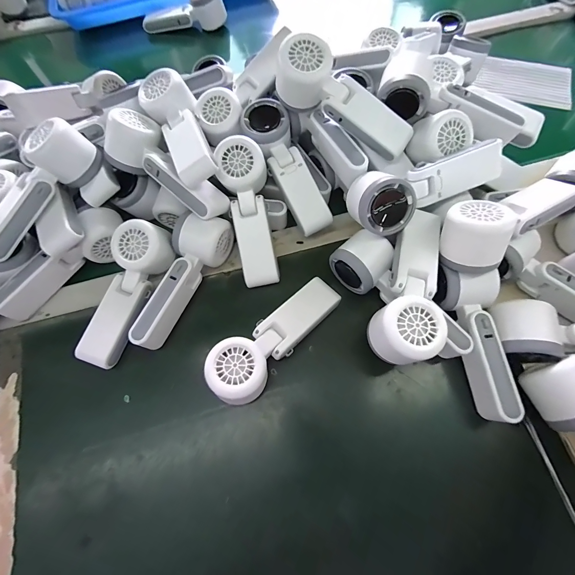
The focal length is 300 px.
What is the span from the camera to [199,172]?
0.32 meters

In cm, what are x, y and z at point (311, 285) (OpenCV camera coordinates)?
(2.7, -0.3, 34.7)

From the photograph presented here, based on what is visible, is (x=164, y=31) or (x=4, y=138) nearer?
(x=4, y=138)

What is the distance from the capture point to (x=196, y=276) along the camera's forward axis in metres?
0.36

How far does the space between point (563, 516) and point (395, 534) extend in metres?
0.16

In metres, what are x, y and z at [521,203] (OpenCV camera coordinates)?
(0.239, -0.085, 0.311)

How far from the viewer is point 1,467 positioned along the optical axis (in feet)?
0.99

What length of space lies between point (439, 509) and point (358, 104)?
0.45 meters

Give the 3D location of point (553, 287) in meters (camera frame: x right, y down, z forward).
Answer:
(0.283, 0.000, 0.324)

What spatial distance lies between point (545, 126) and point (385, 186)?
49.8 cm

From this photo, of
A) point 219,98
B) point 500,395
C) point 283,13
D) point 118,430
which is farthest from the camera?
point 283,13

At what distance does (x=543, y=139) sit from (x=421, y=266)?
1.615 ft

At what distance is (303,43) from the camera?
1.019 feet

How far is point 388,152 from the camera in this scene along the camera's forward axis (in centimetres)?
34.1

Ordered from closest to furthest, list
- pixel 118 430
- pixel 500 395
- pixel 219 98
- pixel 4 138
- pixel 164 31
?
1. pixel 500 395
2. pixel 118 430
3. pixel 219 98
4. pixel 4 138
5. pixel 164 31

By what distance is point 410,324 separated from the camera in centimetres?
26.6

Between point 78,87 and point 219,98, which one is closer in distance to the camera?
point 219,98

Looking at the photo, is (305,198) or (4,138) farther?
(4,138)

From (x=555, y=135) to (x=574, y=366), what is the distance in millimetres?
494

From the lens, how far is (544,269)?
12.61 inches

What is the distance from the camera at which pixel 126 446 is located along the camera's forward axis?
12.65 inches

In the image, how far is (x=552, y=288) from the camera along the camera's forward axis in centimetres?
32.5

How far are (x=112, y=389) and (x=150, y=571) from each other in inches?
7.49
